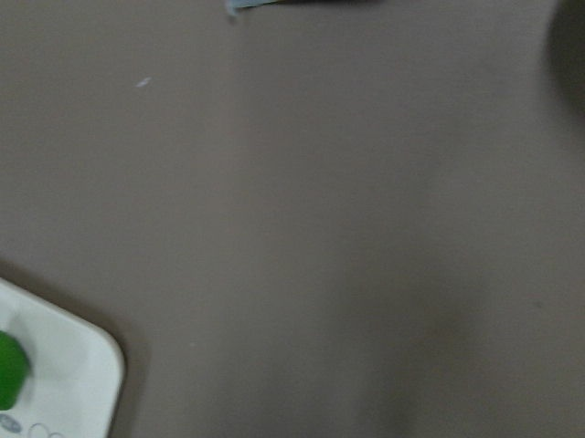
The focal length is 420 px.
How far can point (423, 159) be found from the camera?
0.861 ft

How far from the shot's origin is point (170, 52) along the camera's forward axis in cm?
29.7

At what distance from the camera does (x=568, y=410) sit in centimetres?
26.2

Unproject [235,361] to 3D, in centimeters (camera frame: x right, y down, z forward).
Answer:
(-4.4, 11.0, 32.1)

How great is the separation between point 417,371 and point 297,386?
0.087m

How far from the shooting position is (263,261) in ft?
0.993

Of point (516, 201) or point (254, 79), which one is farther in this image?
point (254, 79)

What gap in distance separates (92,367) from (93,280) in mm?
76

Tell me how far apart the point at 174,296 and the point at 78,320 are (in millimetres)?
95

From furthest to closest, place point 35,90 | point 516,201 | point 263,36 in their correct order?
point 35,90, point 263,36, point 516,201

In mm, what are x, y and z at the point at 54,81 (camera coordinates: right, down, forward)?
(-186, -106, 328)

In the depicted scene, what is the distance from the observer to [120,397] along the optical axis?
35.6cm

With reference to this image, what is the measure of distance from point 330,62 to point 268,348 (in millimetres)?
205

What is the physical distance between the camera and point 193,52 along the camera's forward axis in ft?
0.960

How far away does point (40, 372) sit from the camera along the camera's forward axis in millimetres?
373

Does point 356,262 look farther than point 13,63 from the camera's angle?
No

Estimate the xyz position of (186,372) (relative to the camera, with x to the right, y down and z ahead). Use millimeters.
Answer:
(-85, 123, 335)

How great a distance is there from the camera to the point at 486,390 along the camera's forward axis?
0.274 metres

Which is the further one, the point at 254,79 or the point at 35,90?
the point at 35,90

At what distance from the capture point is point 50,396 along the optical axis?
0.375 m

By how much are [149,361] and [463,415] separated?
0.783 feet

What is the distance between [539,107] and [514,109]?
0.013 meters

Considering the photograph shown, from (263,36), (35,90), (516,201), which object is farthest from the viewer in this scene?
(35,90)
